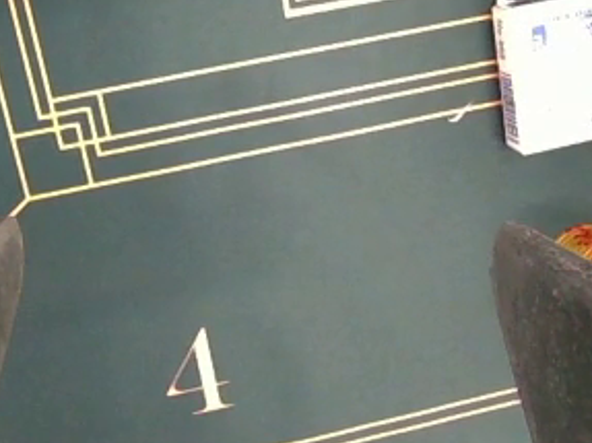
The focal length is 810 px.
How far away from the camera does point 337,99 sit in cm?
35.4

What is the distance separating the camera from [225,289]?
0.375 m

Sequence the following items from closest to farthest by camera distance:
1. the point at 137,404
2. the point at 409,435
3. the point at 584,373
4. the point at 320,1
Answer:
the point at 584,373 → the point at 320,1 → the point at 137,404 → the point at 409,435

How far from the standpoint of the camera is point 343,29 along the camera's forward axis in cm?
34.3

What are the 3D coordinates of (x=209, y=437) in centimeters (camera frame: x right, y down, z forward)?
(-4.2, 10.4, 40.1)

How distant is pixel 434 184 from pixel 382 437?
13.4 centimetres

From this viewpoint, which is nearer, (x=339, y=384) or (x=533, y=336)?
(x=533, y=336)

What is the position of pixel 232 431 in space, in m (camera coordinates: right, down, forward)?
(-0.031, 0.101, 0.402)

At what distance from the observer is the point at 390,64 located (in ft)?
1.159

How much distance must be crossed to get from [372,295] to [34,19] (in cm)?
19.8

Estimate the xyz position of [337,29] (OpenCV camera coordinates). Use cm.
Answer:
(1.8, -8.3, 34.3)

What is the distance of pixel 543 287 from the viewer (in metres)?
0.129

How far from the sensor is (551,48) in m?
0.344

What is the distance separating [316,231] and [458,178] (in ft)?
0.232

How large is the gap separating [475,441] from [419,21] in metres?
0.220

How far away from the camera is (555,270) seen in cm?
12.4

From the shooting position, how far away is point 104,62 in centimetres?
33.0

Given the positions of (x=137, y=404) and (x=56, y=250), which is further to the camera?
(x=137, y=404)

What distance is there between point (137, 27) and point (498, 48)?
157 mm

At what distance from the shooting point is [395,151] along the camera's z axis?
0.367 m

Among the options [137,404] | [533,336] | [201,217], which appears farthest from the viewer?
[137,404]

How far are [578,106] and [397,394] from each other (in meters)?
0.165

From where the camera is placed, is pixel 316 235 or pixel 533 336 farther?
pixel 316 235
